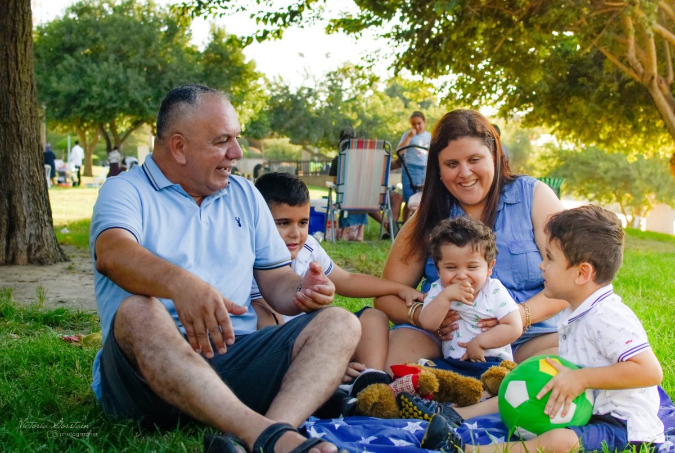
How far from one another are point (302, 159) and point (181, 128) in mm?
57640

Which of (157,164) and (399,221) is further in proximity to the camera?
(399,221)

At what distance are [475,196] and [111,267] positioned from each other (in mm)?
2023

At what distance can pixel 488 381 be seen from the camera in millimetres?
3188

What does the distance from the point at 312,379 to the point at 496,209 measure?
1656mm

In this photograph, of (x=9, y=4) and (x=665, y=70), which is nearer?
(x=9, y=4)

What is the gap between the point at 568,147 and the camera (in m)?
39.8

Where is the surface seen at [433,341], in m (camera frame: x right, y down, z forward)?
(0.52, 0.62, 3.64)

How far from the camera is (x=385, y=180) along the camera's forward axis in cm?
1041

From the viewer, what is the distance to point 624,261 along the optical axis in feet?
32.7

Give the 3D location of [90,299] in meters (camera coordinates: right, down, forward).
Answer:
(-2.25, 0.66, 6.09)

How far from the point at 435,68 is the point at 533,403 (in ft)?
35.6

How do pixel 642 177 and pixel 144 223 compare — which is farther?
pixel 642 177

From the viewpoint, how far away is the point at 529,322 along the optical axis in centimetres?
346

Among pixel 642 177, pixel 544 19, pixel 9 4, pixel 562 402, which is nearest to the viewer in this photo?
pixel 562 402

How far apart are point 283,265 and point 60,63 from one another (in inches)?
1352

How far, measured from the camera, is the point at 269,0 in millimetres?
10328

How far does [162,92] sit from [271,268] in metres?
32.1

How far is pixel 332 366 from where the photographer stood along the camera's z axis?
8.91 ft

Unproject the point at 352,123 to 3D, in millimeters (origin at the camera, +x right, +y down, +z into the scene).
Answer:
(1164, -8039, 52406)

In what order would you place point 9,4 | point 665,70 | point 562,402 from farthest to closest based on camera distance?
point 665,70 → point 9,4 → point 562,402

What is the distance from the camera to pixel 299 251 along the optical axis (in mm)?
4215

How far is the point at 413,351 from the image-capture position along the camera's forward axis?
11.8 feet
